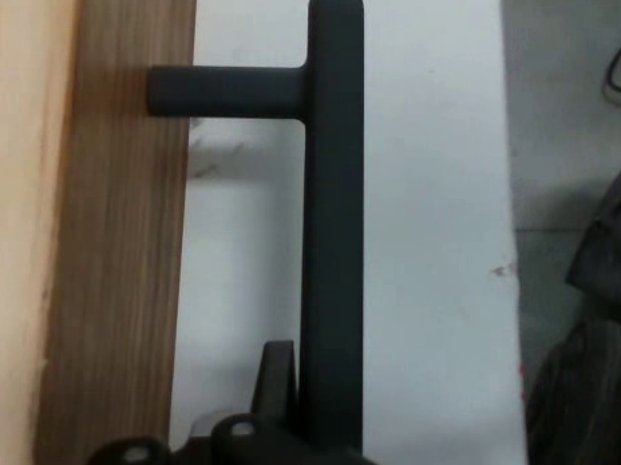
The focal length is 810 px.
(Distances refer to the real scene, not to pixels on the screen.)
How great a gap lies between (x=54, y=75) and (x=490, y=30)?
7.58 inches

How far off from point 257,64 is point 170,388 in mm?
113

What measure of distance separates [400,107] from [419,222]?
4.1 cm

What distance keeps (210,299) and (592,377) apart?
455 millimetres

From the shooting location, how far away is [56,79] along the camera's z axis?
0.12 meters

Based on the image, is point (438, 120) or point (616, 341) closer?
point (438, 120)

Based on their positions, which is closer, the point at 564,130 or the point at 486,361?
the point at 486,361

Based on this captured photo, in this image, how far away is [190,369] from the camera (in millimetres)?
249

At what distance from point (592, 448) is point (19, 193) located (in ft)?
1.90

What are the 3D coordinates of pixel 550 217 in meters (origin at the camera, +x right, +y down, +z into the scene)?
(0.243, -0.016, 0.814)

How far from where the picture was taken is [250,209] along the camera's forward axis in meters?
0.26

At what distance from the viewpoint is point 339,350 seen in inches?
7.04

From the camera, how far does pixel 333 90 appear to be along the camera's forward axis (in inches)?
7.79

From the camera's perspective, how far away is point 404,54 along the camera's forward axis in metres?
0.28

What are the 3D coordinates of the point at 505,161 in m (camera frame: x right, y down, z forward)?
(0.064, -0.024, 0.266)

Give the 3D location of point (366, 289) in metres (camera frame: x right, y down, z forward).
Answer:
(0.018, 0.018, 0.254)

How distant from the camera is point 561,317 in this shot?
2.569 ft

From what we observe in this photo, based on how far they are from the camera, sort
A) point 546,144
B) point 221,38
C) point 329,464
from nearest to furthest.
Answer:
point 329,464 → point 221,38 → point 546,144

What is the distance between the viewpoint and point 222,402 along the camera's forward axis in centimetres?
24.4

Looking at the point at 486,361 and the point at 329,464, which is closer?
the point at 329,464

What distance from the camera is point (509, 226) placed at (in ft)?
0.85

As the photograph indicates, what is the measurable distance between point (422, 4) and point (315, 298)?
14.5 centimetres

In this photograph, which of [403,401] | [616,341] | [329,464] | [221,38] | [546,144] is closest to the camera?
[329,464]
